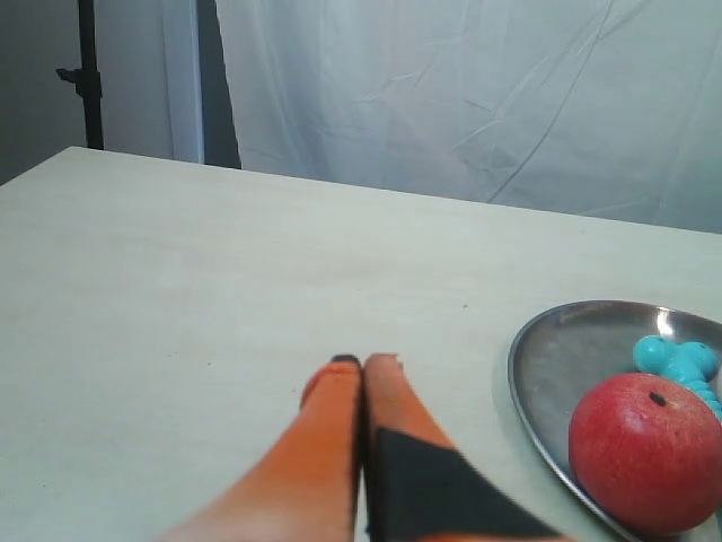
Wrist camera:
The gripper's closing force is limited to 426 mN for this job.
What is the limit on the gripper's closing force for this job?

The closing force is limited to 426 mN.

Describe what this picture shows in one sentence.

An orange and black gripper reaches over a pale table, with a metal dish holding a round red object and a blue beaded object at the right.

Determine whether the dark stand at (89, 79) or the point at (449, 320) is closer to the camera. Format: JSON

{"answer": "point at (449, 320)"}

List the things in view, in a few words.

Gripper, table, metal dish, red round object, blue beaded object, dark pole, pale sheeting

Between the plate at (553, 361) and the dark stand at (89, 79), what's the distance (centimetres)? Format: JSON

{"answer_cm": 67.0}

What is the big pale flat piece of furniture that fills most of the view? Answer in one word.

Table

